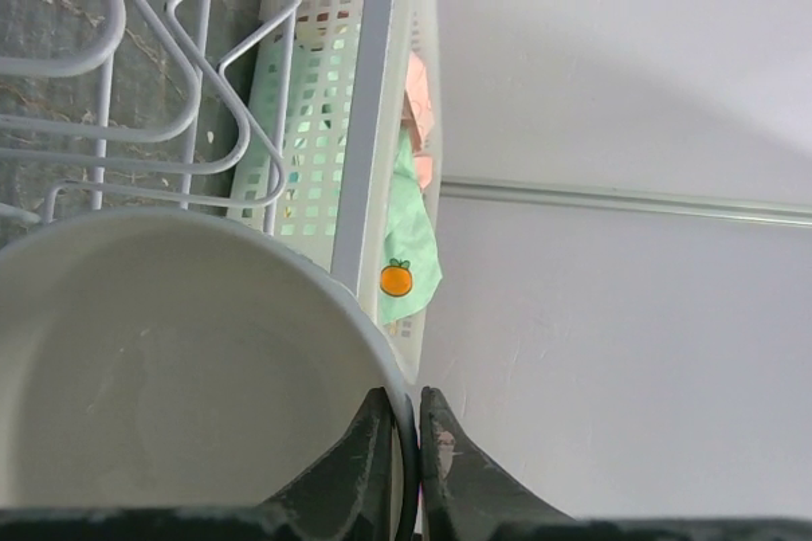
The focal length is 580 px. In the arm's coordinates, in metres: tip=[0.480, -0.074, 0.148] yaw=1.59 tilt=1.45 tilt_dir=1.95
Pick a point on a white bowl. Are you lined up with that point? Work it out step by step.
White bowl: at (137, 389)
Where the gripper would land if lowered straight down: (122, 376)
Gap right in the picture ~ 0.002 m
Gap up in the picture ~ -0.006 m
Picture right, in the arm's axes = (cos(yaw), sin(yaw)) = (cos(1.59), sin(1.59)) = (-0.019, 1.000)
Picture up, in the arm's axes = (-sin(yaw), cos(yaw)) = (-1.000, -0.019)
Move = gap right * picture right + gap up * picture up = 0.002 * (-0.019, 1.000) + (-0.006) * (-1.000, -0.019) = (0.006, 0.002) m
Target = tip + move = (0.480, -0.074) + (0.006, 0.002) = (0.486, -0.072) m
Length of the move = sqrt(0.006**2 + 0.002**2) = 0.006 m
Lined up (within 0.02 m)? 0.006 < 0.02, so yes
